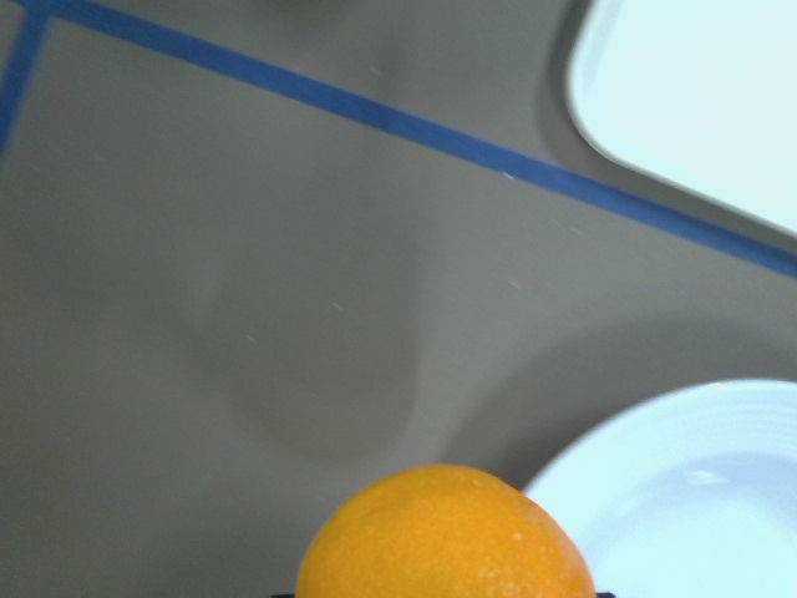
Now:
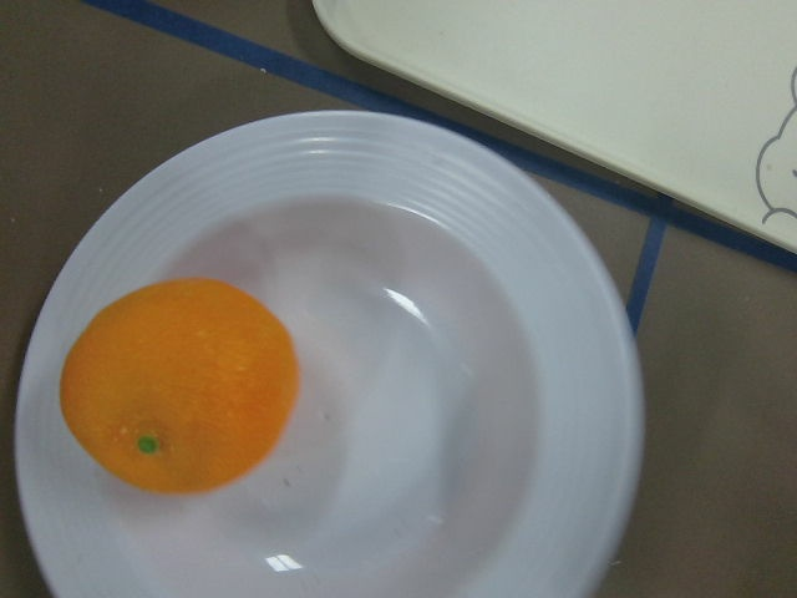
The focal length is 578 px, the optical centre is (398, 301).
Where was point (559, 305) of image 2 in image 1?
out of view
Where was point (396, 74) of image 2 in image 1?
[657, 179]
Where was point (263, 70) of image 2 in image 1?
[506, 175]
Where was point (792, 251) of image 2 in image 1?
out of view
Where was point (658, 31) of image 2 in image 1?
out of view
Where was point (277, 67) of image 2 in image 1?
[522, 173]
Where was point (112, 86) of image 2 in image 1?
[353, 199]
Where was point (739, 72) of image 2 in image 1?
out of view
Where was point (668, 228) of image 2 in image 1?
out of view
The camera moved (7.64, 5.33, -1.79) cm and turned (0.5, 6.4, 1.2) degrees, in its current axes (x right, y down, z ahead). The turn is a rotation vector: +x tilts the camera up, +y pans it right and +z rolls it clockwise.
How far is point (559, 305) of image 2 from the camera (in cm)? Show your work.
In image 1: out of view, so can't triangulate
Depth by eye ≈ 25.3 cm
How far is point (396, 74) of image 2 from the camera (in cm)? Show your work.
In image 1: (657, 179)
Lens distortion: small
With the camera's turn undone = (657, 179) rotated by (-0.5, -6.4, -1.2) degrees = (580, 185)
Disparity in x = 580 - 396 = 184 px
Pixels from centre = 580 - 398 = 182 px
Depth = (focal length · move right - pixels from centre · move ahead) / disparity = (578 · 7.64 - 182 · (-1.79)) / 184 = (4415.92 - (-325.78)) / 184 = 4741.7 / 184 = 25.8 cm
